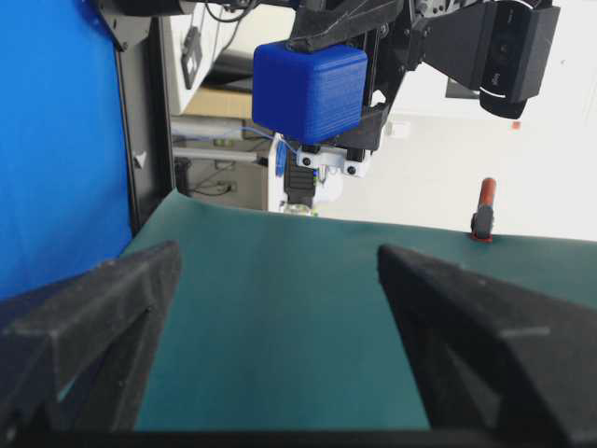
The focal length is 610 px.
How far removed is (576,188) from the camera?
288.1 centimetres

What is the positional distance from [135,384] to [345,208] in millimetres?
2988

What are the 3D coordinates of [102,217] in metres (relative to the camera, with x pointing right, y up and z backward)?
(-0.235, 0.017, -0.741)

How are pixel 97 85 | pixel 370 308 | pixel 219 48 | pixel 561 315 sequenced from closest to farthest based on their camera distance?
pixel 561 315
pixel 97 85
pixel 370 308
pixel 219 48

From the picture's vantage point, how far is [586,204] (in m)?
2.89

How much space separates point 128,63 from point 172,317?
323mm

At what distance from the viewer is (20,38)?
533 millimetres

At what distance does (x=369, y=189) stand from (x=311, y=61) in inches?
110.71

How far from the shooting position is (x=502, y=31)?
0.36 metres

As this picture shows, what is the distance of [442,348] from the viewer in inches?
5.03

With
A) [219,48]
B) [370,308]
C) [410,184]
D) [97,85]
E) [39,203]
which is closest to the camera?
[39,203]

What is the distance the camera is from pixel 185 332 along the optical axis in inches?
28.02

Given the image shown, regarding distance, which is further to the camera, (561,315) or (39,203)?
(39,203)

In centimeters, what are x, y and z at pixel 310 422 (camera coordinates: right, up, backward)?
(1.6, -19.1, -61.1)

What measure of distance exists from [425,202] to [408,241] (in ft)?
7.19

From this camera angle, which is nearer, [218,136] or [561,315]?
[561,315]

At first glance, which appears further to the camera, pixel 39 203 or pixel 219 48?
pixel 219 48

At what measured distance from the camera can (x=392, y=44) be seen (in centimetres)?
35.9

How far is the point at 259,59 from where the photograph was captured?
10.87 inches

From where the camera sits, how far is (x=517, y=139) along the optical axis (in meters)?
2.87

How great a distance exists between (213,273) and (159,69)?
0.30m

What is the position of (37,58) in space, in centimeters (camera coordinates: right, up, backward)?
(-23.9, 16.1, -56.3)

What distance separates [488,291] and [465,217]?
2998 millimetres
